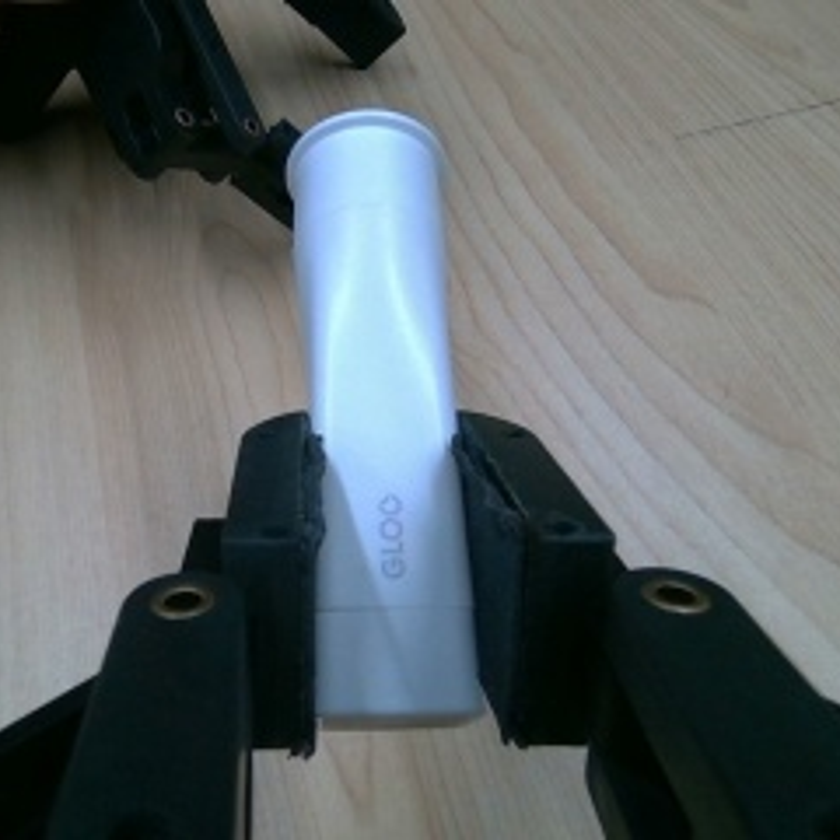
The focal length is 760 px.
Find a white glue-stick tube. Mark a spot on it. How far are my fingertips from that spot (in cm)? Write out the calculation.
Where the fingertips would meet: pixel (377, 464), depth ≈ 11.2 cm
White glue-stick tube: pixel (397, 659), depth ≈ 8.0 cm
Ahead = object depth - fingertip depth = 8.0 - 11.2 = -3.2 cm
Right of the fingertips ≈ 0.0 cm
Down from the fingertips ≈ 1.9 cm
Straight-line distance = √(ahead² + right² + down²) = √((-3.2)² + 0.0² + 1.9²) = 3.7 cm
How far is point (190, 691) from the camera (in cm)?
5.7
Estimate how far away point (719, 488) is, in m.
0.184
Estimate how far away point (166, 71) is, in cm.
18.7
